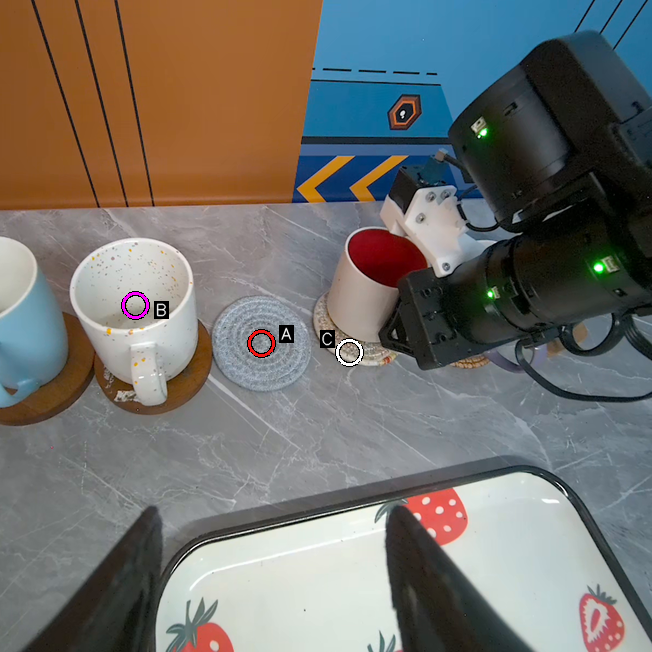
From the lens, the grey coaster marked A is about 379 millimeters away.
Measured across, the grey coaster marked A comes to 103 millimeters.
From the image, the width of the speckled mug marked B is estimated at 80 millimeters.
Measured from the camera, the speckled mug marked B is 352 millimeters away.
